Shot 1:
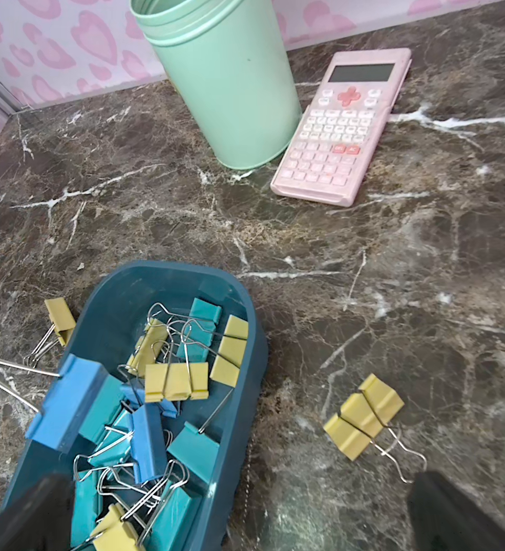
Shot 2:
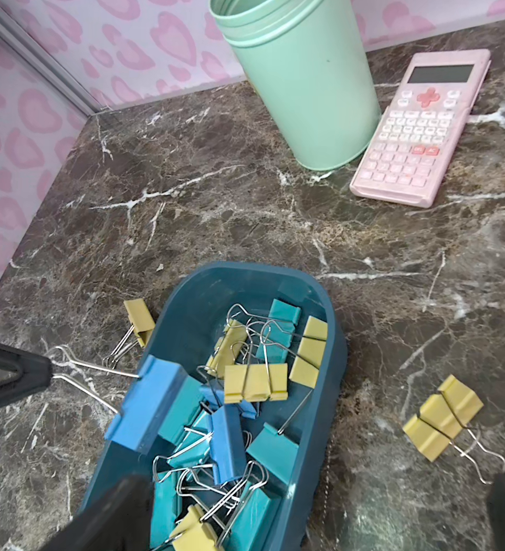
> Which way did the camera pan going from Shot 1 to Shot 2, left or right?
Left
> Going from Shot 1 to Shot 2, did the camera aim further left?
Yes
